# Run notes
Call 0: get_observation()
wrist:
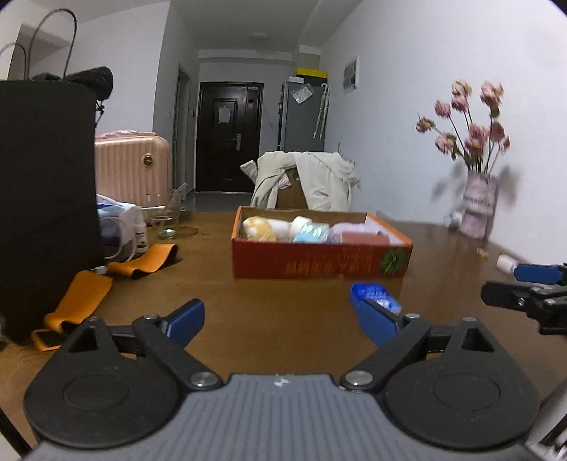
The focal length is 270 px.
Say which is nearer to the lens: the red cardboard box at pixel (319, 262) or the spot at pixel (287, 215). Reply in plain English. When the red cardboard box at pixel (319, 262) and the spot at pixel (287, 215) are compared by distance to the camera, the closer is the red cardboard box at pixel (319, 262).
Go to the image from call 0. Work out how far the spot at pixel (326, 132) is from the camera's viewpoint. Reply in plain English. The camera is separated from the spot at pixel (326, 132) by 3.06m.
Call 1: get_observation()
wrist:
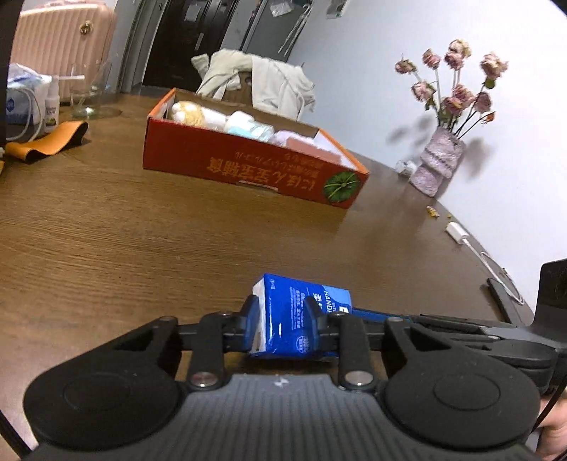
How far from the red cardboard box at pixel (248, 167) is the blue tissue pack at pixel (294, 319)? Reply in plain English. The vector from the blue tissue pack at pixel (294, 319) to the red cardboard box at pixel (248, 167) has a length of 0.24m.
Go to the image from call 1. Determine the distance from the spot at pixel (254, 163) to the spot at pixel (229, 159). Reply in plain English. The spot at pixel (254, 163) and the spot at pixel (229, 159) sit about 0.03m from each other.
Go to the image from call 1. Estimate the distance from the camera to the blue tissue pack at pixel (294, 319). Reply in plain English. From the lens, the blue tissue pack at pixel (294, 319) is about 0.15m away.
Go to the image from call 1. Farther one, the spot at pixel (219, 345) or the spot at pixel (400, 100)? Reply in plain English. Of the spot at pixel (219, 345) and the spot at pixel (400, 100), the more remote from the camera is the spot at pixel (400, 100).
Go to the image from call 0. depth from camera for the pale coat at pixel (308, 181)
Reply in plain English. From where the picture was taken, the pale coat at pixel (308, 181) is about 1.34m away.
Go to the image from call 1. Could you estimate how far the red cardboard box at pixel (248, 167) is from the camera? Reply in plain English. Looking through the camera, the red cardboard box at pixel (248, 167) is about 0.34m away.
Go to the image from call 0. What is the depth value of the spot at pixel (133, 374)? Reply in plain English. The spot at pixel (133, 374) appears at a camera distance of 0.05m.
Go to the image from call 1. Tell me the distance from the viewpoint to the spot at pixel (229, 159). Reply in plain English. The camera's distance to the spot at pixel (229, 159) comes out to 0.33m.
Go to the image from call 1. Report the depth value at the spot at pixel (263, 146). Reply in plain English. The z-distance from the camera to the spot at pixel (263, 146) is 0.32m.
